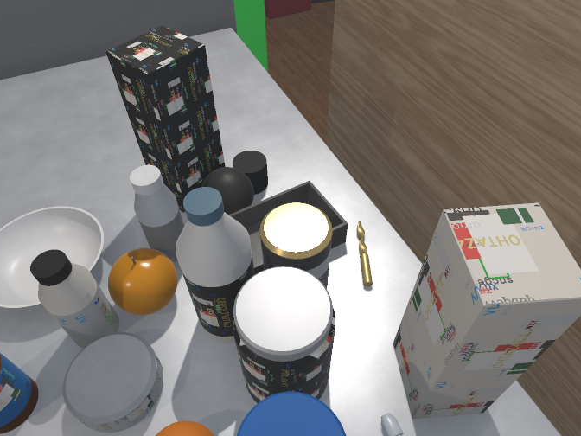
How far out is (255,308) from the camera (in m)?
0.33

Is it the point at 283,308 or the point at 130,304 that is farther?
the point at 130,304

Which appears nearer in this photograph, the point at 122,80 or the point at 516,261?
the point at 516,261

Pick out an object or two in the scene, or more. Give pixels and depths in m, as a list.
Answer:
- bottle [156,211]: 0.438 m
- box [485,307]: 0.246 m

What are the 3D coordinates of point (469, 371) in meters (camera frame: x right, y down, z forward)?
(0.130, 0.112, 0.319)

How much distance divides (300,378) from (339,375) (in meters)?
0.10

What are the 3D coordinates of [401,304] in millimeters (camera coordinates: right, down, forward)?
(121, 95, 476)

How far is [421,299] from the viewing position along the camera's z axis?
1.144 feet

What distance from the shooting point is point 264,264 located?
416mm

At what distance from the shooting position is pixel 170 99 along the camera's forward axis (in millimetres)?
448

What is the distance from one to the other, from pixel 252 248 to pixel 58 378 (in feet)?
0.80

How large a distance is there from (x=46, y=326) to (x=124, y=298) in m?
0.11

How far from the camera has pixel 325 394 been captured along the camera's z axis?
1.355 feet

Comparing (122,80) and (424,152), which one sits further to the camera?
(424,152)

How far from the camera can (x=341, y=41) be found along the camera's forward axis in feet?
3.39

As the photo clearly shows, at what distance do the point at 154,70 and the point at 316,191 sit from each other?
0.771ft

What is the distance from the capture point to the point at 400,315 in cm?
46.8

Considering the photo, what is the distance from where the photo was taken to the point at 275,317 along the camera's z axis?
0.32 meters
